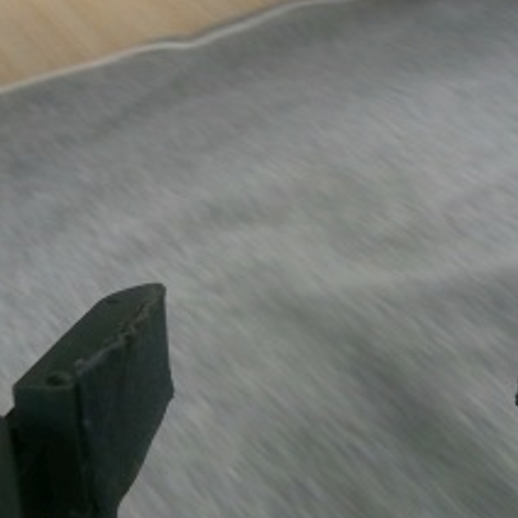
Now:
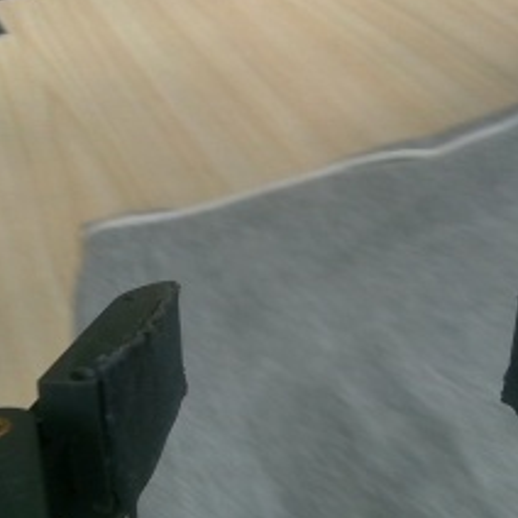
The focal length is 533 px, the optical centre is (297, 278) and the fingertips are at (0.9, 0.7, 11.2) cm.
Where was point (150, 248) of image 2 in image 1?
out of view
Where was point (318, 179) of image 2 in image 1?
[95, 67]
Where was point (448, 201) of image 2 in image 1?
[197, 79]
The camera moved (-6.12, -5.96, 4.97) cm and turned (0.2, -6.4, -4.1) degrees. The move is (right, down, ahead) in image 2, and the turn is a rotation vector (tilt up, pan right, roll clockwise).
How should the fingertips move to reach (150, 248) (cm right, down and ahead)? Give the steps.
Same point in image 1: out of view, so can't triangulate
Estimated depth ≈ 17.1 cm
Right of the camera = (x − centre x) × depth ÷ focal length = (150 − 297) × 17.1 ÷ 533 = -4.7 cm
Down from the camera = (y − centre y) × depth ÷ focal length = (248 − 278) × 17.1 ÷ 533 = -1.0 cm
Offset = (right, down, depth) − fingertips = (-4.7, -1.0, 17.1) − (0.9, 0.7, 11.2) = (-5.6, -1.7, 5.9) cm
Is that point where the fingertips would close? no
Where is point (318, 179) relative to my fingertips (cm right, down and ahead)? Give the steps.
Same point in image 1: (95, 67)
Lens distortion: small
Without the rotation = (95, 67) rotated by (-0.2, 6.4, 4.1) degrees = (176, 65)
Parallax in x = 176 − 318 = -142 px
Pixels from centre = 176 − 297 = -121 px
Depth = (focal length × move right − pixels from centre × move ahead) ÷ parallax = (533 × (-6.12) − (-121) × 4.97) ÷ (-142) = (-3261.96 − (-601.37)) ÷ (-142) = -2660.59 ÷ (-142) = 18.7 cm
Right of the camera = (x − centre x) × depth ÷ focal length = (318 − 297) × 18.7 ÷ 533 = 0.7 cm
Down from the camera = (y − centre y) × depth ÷ focal length = (179 − 278) × 18.7 ÷ 533 = -3.5 cm
Offset = (right, down, depth) − fingertips = (0.7, -3.5, 18.7) − (0.9, 0.7, 11.2) = (-0.2, -4.2, 7.5) cm
Is that point where the fingertips would close? no
